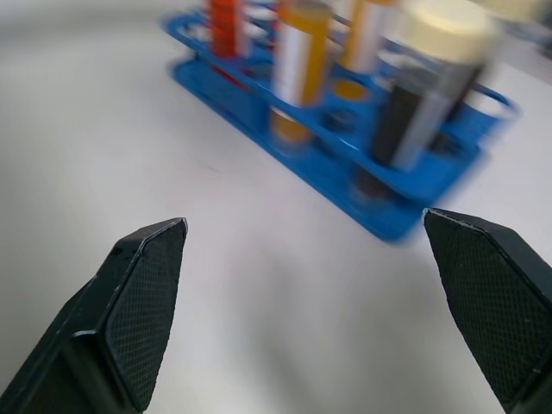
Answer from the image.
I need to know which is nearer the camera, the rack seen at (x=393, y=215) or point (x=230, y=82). The rack seen at (x=393, y=215).
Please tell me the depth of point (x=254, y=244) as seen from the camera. 7.7 inches.
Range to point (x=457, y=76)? 5.6 inches.
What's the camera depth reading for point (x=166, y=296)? 3.3 inches.
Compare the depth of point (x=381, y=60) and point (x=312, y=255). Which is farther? Point (x=381, y=60).
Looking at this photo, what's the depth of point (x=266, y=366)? 6.1 inches.
